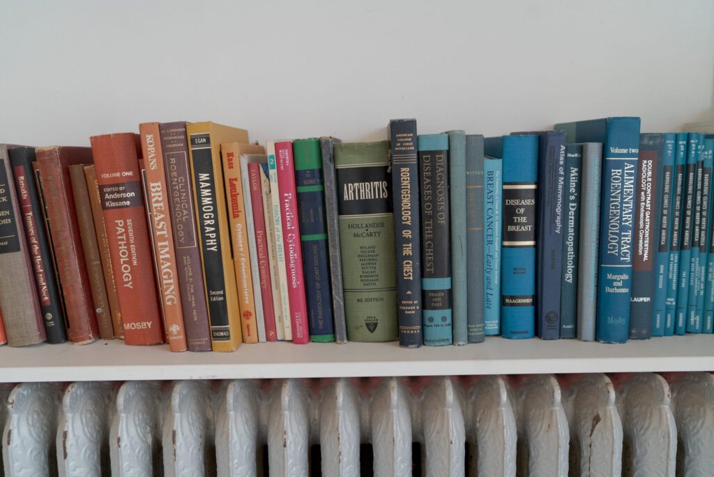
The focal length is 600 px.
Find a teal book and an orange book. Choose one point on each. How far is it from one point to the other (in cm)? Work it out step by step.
Teal book: at (436, 239), depth ≈ 74.0 cm
Orange book: at (162, 238), depth ≈ 74.6 cm
Difference across the image ≈ 34.0 cm
Depth difference = 74.6 - 74.0 = 0.6 cm
Straight-line distance = sqrt(difference across the image^2 + depth difference^2) = sqrt(34.0^2 + 0.6^2) = 34.0 cm
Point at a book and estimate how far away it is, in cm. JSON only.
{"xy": [184, 235], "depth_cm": 74.4}
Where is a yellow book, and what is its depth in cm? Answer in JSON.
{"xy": [215, 230], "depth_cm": 74.5}
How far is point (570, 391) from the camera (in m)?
0.84
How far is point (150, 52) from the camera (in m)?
0.90
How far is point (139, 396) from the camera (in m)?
0.82
